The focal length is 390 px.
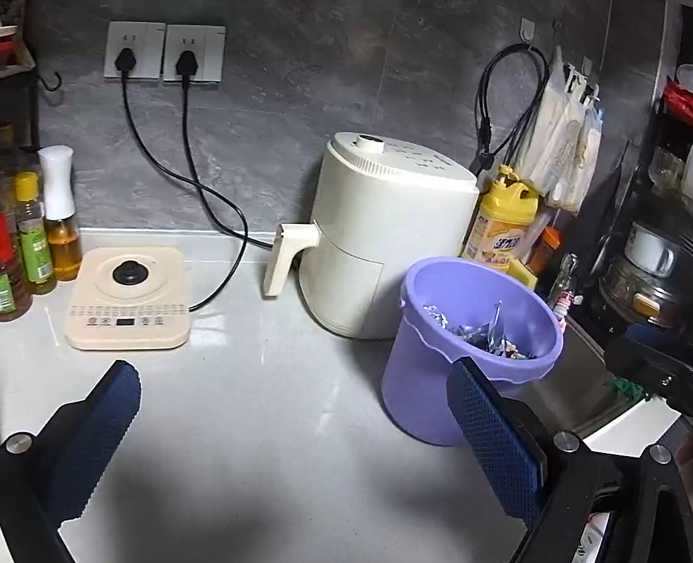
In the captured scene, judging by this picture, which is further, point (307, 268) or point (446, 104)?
point (446, 104)

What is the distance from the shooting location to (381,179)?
0.43 m

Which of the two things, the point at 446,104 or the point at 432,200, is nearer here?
the point at 432,200

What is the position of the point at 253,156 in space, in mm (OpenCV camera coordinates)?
(-145, -200, 582)

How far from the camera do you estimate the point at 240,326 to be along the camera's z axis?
0.53 m

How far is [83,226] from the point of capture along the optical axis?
534 millimetres

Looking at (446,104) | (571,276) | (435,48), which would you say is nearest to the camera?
(435,48)

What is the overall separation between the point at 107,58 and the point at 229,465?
1.799ft

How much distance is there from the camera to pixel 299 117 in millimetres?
572

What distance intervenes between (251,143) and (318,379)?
1.214 feet

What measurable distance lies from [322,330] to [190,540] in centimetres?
35.4

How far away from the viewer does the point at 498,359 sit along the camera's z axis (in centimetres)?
32.9

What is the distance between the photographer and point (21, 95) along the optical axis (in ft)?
1.17

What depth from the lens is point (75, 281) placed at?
0.50m

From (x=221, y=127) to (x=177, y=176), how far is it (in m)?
0.10

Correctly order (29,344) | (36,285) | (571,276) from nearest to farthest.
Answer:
(29,344) < (36,285) < (571,276)

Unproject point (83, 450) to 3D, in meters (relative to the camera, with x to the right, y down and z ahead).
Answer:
(-0.057, 0.040, 0.067)

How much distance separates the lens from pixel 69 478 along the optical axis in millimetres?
59

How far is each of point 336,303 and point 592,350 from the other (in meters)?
0.57

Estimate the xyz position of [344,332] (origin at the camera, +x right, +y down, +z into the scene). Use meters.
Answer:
(-0.002, 0.073, 0.552)

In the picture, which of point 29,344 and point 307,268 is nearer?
point 29,344

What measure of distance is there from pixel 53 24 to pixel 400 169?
0.53 meters

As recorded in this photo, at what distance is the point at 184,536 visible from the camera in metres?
0.27
